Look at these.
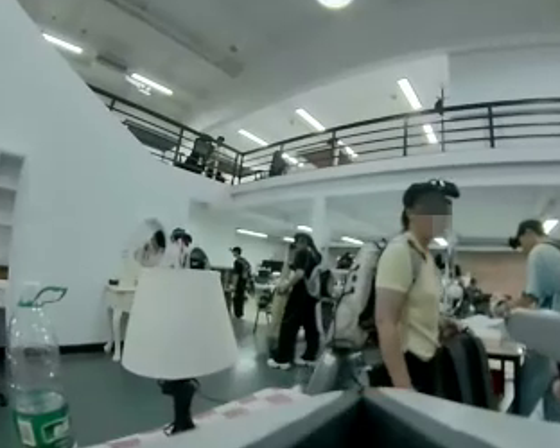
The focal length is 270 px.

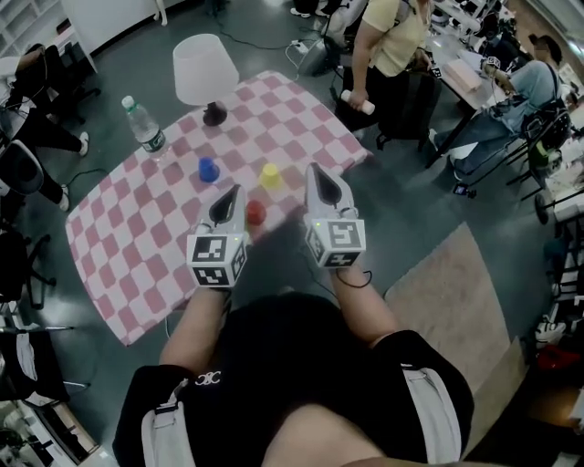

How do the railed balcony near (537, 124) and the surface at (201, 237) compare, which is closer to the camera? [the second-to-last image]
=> The nearer one is the railed balcony near (537, 124).
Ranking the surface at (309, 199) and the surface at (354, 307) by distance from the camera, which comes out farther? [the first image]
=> The surface at (309, 199), I'd say.
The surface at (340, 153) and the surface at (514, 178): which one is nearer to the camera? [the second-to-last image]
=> Pretty sure it's the surface at (514, 178).
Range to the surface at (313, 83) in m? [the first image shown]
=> Its depth is about 4.62 m.
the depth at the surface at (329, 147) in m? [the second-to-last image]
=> 4.35 m.
